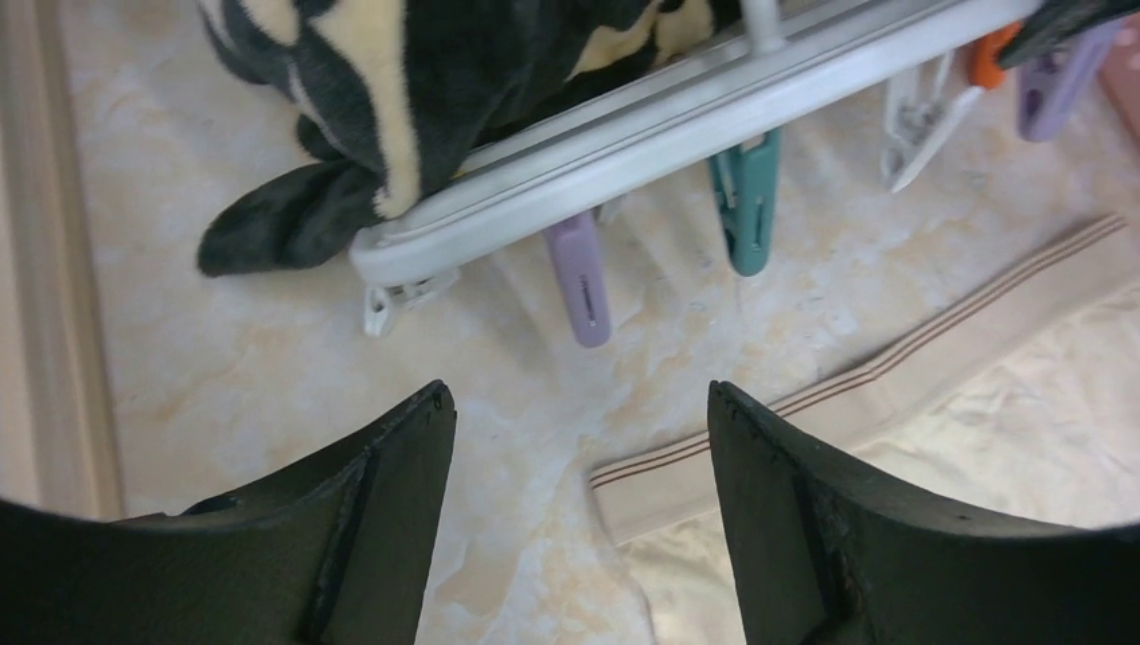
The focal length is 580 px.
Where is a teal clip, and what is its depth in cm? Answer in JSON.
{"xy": [746, 168], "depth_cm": 19.5}
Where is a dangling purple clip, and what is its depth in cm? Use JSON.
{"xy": [1054, 77], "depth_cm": 21.1}
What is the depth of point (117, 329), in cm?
27.9
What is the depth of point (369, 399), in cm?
27.8
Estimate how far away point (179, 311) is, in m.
0.282
